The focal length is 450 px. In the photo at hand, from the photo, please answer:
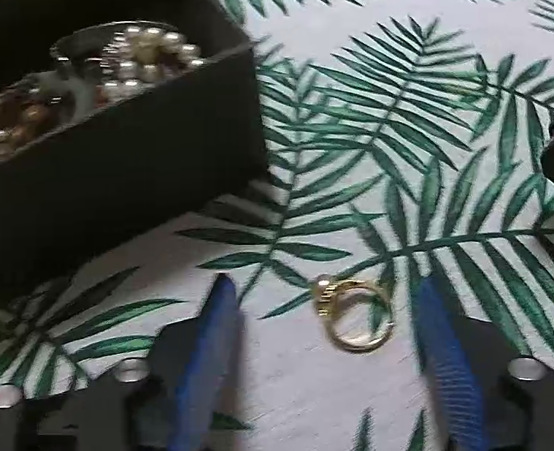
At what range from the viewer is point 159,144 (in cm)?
12.3

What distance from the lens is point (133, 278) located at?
0.144m

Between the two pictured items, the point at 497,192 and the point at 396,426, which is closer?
the point at 396,426

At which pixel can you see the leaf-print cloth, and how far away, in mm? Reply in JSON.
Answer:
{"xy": [476, 83], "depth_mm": 177}

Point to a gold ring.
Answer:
[358,317]

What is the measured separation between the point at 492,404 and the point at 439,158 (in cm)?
10.8

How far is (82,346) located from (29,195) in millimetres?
51

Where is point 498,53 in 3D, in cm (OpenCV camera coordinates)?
(10.6, -8.2, 18.7)

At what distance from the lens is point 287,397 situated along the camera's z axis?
121mm

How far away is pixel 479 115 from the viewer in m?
0.168

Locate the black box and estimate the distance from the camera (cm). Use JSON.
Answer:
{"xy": [97, 186], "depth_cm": 12.3}

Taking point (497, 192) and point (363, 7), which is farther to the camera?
point (363, 7)

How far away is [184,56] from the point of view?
0.157 metres

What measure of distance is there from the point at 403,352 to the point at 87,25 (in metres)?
0.200

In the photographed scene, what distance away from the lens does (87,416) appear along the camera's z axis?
7.0 centimetres

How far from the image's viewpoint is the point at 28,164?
104mm

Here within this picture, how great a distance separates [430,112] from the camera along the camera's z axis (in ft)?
0.556

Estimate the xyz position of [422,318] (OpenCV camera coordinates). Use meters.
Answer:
(0.041, 0.027, 0.122)
